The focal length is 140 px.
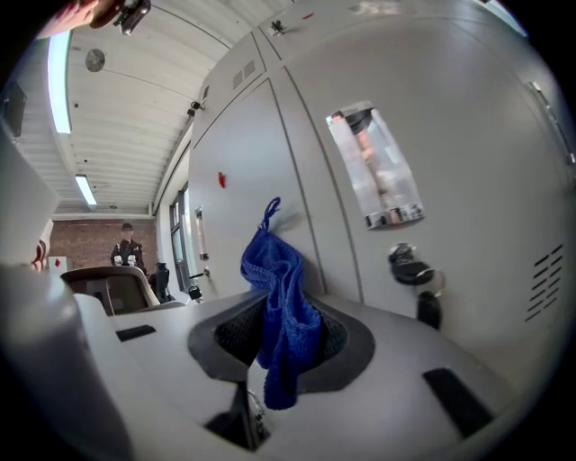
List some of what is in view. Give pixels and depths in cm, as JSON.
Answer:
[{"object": "cloth", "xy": [279, 293], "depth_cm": 9.5}, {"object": "door", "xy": [261, 172], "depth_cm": 15.0}]

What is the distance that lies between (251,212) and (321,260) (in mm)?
99

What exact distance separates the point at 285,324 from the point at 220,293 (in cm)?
19.3

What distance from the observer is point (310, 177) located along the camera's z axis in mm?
118

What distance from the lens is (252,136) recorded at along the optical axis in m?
0.159

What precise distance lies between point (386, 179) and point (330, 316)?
3.90 inches

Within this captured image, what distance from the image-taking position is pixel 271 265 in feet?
0.387

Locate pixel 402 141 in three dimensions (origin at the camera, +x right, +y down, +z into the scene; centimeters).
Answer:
(8.7, -6.4, 7.3)

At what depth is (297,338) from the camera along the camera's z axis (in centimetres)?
6.8

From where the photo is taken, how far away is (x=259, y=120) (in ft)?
0.499

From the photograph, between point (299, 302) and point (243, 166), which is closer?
point (299, 302)

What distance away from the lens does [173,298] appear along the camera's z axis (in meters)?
2.246

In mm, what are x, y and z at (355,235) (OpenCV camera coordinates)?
(53, 6, 98)

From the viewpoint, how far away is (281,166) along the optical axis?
5.30 inches

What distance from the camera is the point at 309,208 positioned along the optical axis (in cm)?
11.9

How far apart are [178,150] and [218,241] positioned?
2423 millimetres

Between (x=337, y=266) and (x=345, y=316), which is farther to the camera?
(x=337, y=266)

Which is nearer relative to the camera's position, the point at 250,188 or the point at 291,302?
the point at 291,302
